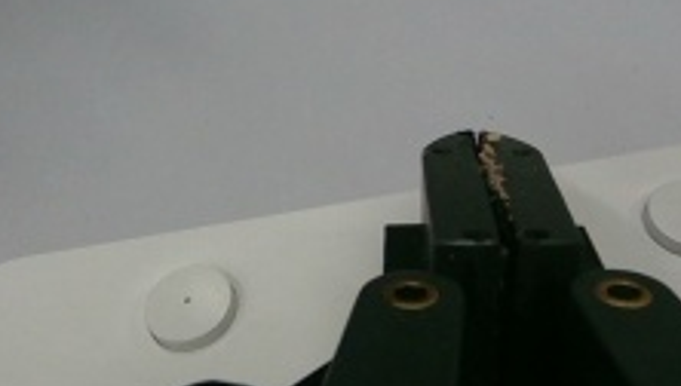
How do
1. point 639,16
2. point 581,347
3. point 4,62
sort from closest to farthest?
point 581,347, point 639,16, point 4,62

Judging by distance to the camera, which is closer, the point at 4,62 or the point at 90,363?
the point at 90,363

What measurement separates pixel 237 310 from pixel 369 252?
0.024m

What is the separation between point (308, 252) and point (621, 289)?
0.197 ft

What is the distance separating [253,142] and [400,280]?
0.116 meters

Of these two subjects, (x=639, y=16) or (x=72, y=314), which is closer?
(x=72, y=314)

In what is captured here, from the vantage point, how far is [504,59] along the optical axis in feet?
0.638

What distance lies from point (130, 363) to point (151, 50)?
13.6cm

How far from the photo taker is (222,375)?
105 mm

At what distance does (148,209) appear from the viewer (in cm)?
17.4

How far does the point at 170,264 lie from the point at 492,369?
64 mm

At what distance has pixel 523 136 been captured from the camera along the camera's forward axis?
0.172 m

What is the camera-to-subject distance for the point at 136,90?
0.207 metres

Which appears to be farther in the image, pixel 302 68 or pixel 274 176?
pixel 302 68

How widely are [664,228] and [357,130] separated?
0.093 meters

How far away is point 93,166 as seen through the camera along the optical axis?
0.187 meters

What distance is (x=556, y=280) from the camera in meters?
0.076

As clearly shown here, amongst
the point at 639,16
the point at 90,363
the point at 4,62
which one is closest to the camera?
the point at 90,363

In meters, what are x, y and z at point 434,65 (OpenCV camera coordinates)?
(0.028, -0.038, 0.197)

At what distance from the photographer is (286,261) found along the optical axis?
0.117 m

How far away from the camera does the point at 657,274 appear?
0.105 metres

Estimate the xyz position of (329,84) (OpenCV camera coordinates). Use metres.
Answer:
(-0.002, -0.032, 0.198)

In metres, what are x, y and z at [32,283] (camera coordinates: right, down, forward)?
(-0.053, 0.016, 0.122)
